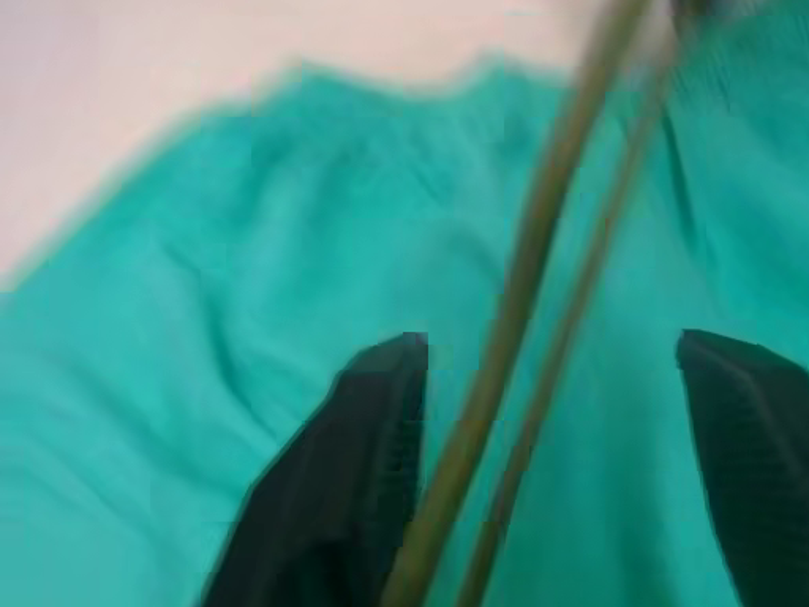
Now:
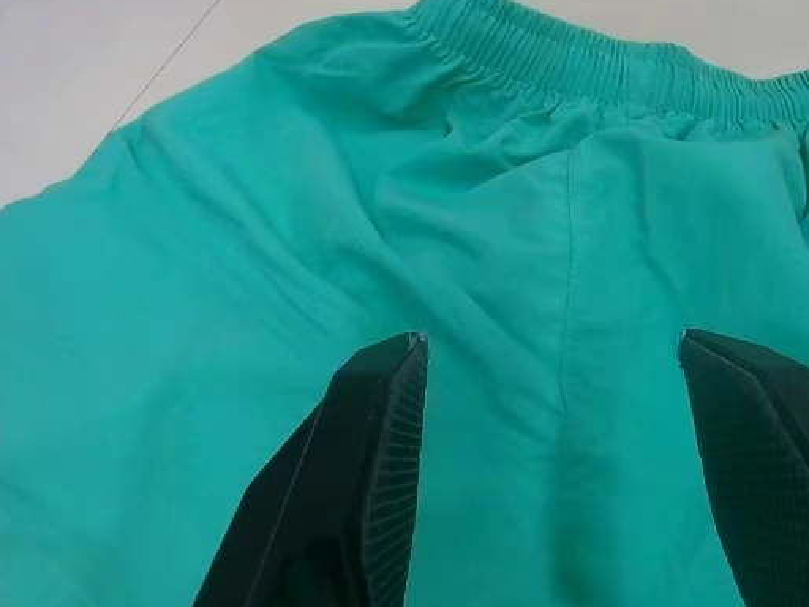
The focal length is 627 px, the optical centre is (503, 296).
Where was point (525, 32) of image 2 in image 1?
[354, 101]
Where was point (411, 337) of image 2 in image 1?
on the gripper
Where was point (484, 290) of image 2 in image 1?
hidden
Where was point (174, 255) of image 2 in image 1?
[26, 473]
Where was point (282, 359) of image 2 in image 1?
[154, 574]
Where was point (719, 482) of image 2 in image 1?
on the gripper
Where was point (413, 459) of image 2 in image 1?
on the gripper
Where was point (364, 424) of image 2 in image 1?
on the gripper
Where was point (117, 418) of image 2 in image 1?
out of view
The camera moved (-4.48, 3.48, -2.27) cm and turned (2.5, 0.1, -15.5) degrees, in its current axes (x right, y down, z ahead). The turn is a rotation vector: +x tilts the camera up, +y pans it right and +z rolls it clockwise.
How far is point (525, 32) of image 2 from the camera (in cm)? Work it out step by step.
Match in image 1: (354, 101)
Lens distortion: small
Corrected for the turn = (354, 101) rotated by (-2.5, -0.1, 15.5) degrees = (408, 98)
Disparity in x = 408 - 525 = -117 px
Pixels from centre = 408 - 503 = -95 px
Depth = (focal length * move right - pixels from centre * move ahead) / disparity = (627 * (-4.48) - (-95) * (-2.27)) / (-117) = (-2808.96 - 215.65) / (-117) = -3024.61 / (-117) = 25.9 cm
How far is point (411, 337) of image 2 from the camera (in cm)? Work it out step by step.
Match in image 1: it moves with the camera, so can't triangulate
Estimated depth: about 10.3 cm
